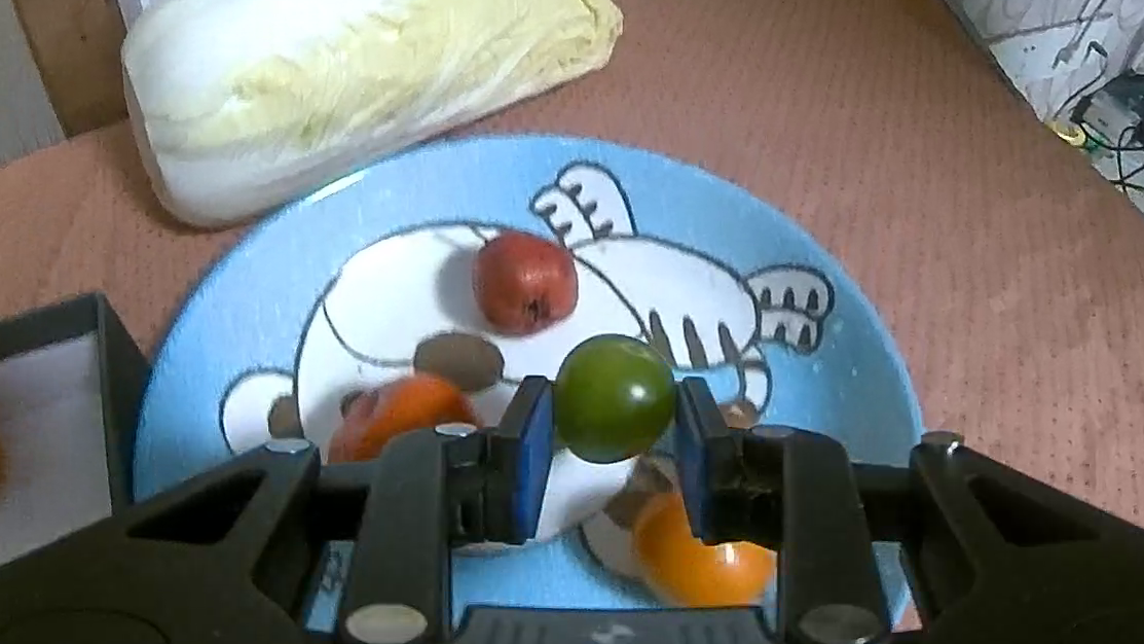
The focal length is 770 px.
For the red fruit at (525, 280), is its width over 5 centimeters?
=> no
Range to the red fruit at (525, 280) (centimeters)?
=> Roughly 21.0 centimeters from the viewpoint.
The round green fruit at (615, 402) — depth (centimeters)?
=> Roughly 13.8 centimeters from the viewpoint.
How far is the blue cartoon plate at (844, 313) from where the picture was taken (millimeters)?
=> About 209 millimeters from the camera.
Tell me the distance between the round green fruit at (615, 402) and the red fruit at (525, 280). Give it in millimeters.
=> Approximately 78 millimeters.
